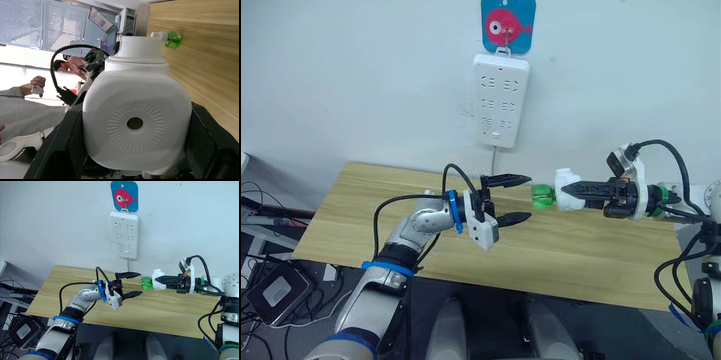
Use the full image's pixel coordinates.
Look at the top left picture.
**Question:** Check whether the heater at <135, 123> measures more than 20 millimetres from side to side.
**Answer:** Yes.

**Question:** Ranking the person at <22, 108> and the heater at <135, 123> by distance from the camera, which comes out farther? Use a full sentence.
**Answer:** Of the person at <22, 108> and the heater at <135, 123>, the camera is farther from the person.

